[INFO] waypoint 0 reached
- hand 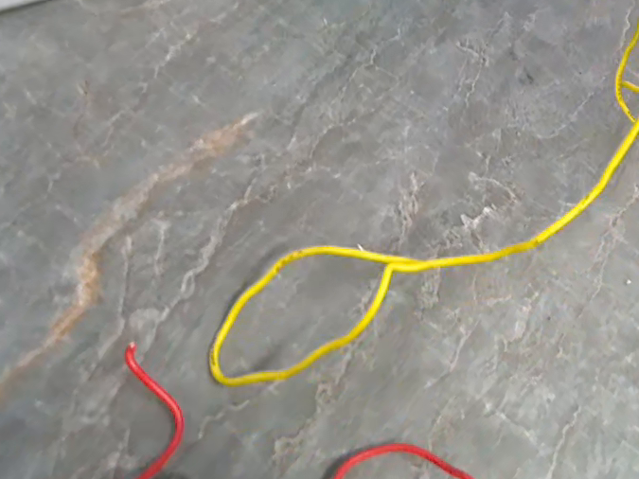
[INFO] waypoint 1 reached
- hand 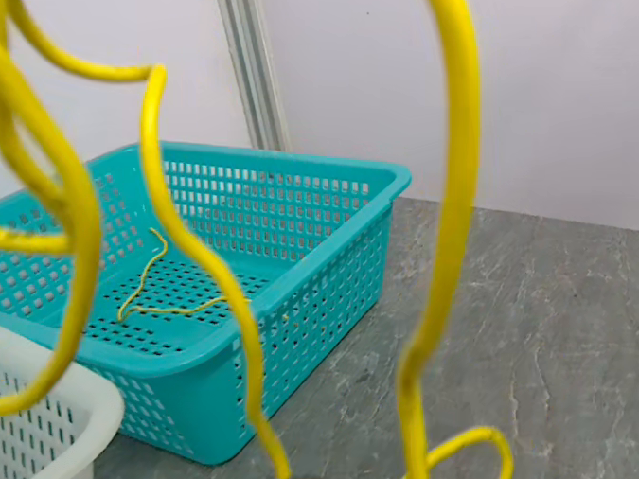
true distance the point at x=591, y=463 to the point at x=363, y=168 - 286 mm
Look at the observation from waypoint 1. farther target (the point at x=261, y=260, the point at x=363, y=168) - The point at x=261, y=260
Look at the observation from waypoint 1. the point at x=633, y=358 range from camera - 431 mm
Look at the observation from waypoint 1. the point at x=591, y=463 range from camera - 373 mm
